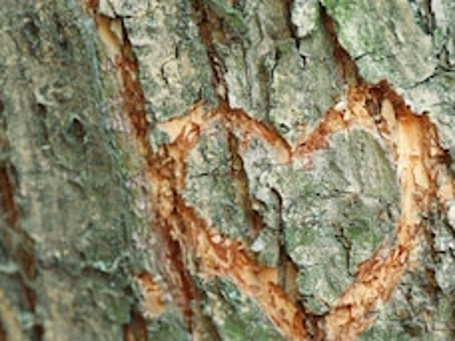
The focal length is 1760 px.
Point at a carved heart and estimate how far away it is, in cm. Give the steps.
Position in the image: (266, 278)
Opposite edges: (162, 222), (450, 190)
Span in the image = sqrt((450 - 162)^2 + (222 - 190)^2) = 290 px
Actual span ≈ 10.0 cm
Distance from the camera = focal length * actual span / span in the image = 1760 * 10.0 / 290 = 60.7 cm
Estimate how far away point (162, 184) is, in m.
0.609
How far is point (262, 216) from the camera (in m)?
0.606
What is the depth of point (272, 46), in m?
0.592
